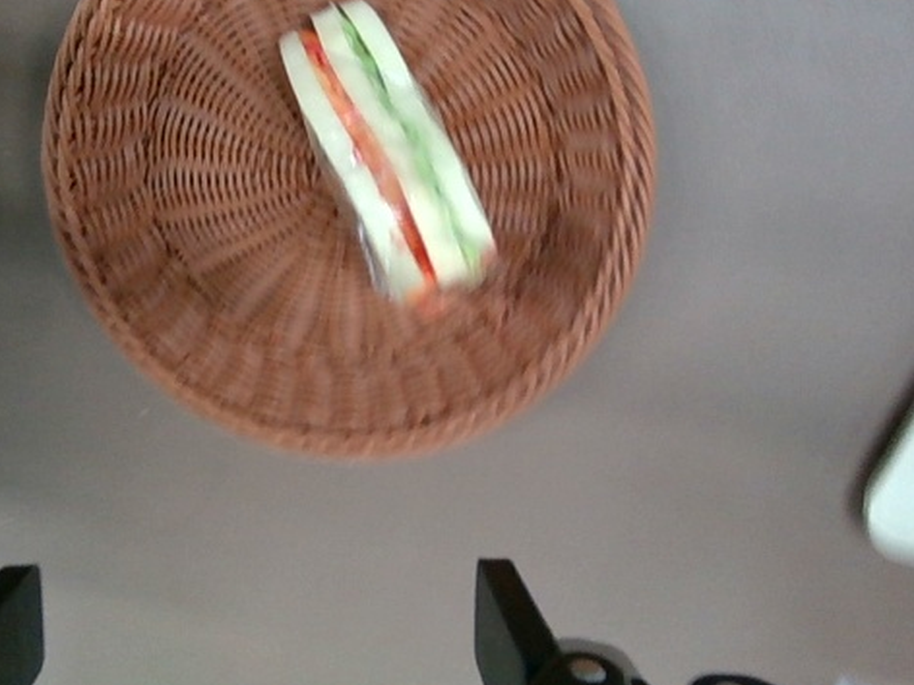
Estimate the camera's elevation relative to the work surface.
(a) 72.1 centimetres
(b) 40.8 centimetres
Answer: (b)
